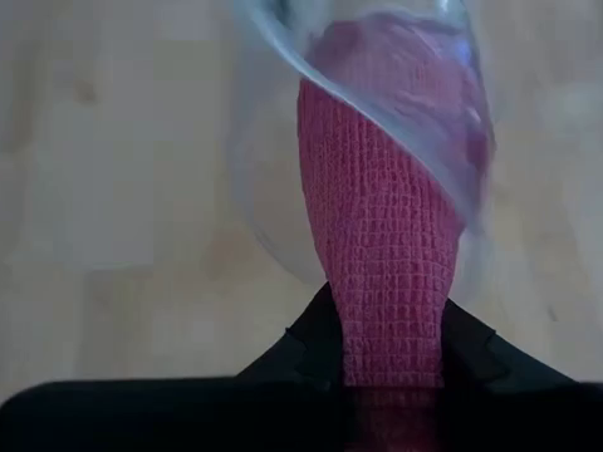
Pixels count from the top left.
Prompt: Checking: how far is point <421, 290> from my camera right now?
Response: About 7.5 cm.

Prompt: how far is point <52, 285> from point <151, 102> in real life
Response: About 14.8 cm.

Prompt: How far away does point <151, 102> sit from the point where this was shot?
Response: About 32.0 cm.

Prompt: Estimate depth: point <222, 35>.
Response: About 34.0 cm.

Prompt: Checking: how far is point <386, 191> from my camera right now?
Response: About 8.4 cm.

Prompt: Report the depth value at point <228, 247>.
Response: About 28.4 cm.

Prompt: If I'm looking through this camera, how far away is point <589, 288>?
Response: About 27.3 cm.

